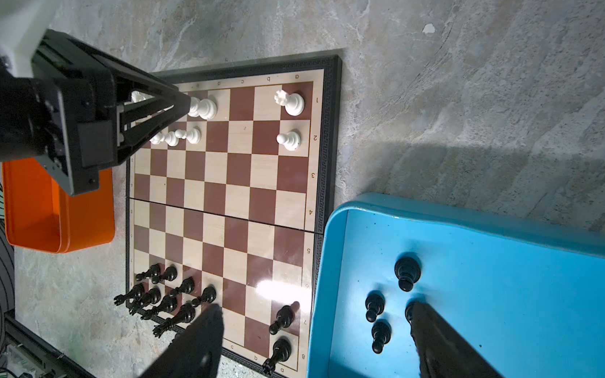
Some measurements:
Taking depth into account, the spot at pixel (117, 197) and the blue tray @ (523, 264) are 48.1 cm apart.
The depth at the blue tray @ (523, 264) is 16.1 cm.
Looking through the camera, the spot at pixel (585, 2) is about 13.8 cm away.
Relative to the camera, the spot at pixel (239, 227) sits at a depth of 25.7 cm.
